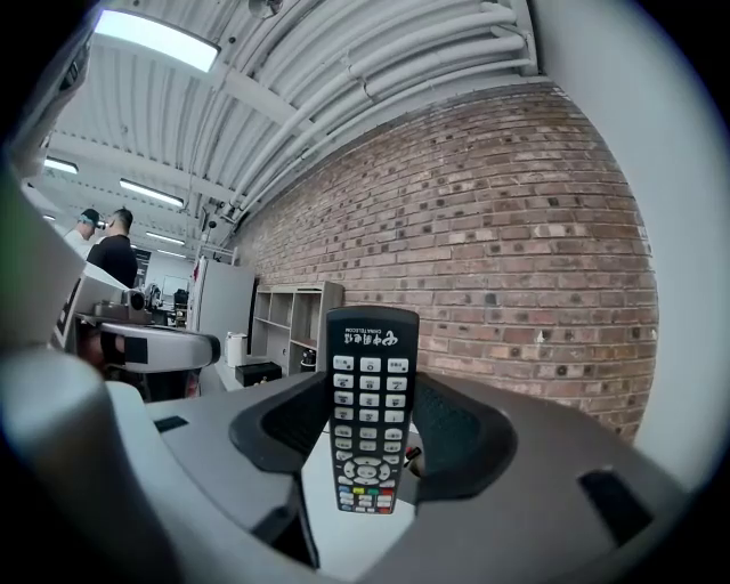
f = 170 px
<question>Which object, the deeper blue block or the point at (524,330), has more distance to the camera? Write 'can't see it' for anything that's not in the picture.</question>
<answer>can't see it</answer>
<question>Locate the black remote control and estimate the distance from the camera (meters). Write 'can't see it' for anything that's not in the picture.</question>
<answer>(367,412), 0.090 m</answer>
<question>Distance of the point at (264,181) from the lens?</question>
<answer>1.620 m</answer>
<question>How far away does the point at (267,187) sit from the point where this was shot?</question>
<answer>1.696 m</answer>
